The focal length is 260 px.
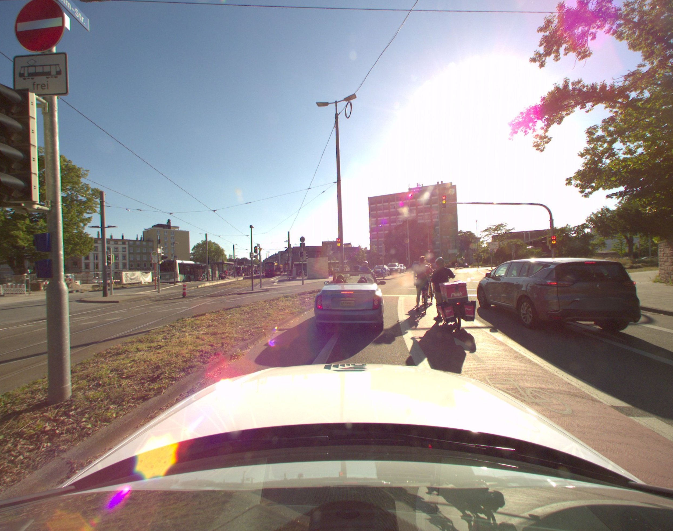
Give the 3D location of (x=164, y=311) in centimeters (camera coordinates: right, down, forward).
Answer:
(-707, 186, 1086)

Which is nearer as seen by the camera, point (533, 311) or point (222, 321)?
point (533, 311)

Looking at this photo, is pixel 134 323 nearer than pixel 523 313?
No

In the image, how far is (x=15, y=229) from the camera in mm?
33461

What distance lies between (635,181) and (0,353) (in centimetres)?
2275

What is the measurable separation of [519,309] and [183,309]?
12074 mm

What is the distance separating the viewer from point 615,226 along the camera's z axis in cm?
1411

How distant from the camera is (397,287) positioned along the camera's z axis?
57.4 ft

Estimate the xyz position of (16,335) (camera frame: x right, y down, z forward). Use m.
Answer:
(-8.70, 1.88, 7.27)

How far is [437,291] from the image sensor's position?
23.4 feet

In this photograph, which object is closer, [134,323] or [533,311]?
[533,311]

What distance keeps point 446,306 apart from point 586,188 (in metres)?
10.8

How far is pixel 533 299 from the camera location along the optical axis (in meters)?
5.81

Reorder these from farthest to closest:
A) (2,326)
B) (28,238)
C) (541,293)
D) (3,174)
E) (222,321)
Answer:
1. (28,238)
2. (2,326)
3. (222,321)
4. (541,293)
5. (3,174)

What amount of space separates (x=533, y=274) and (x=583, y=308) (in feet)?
3.71

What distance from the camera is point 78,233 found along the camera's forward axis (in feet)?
139

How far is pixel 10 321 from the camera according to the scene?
9799 millimetres

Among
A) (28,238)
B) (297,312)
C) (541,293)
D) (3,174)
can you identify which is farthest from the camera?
(28,238)

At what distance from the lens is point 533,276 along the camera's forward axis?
6.01 meters

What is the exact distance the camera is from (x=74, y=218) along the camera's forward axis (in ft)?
126

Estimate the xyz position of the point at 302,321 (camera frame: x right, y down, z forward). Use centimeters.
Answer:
(-96, 156, 742)

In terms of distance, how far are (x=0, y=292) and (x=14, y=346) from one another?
34857 millimetres

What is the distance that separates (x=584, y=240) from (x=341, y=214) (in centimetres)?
8818
